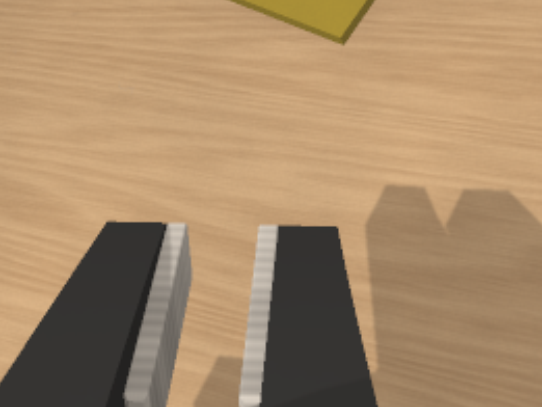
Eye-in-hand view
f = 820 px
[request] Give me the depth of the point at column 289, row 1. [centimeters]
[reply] Roughly 19 cm.
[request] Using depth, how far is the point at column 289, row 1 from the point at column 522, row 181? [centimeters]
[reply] Roughly 7 cm.
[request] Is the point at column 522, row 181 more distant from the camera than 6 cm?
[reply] Yep.
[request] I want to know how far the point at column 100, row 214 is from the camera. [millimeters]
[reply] Roughly 181 mm.
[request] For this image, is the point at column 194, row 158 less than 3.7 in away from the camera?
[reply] Nope.
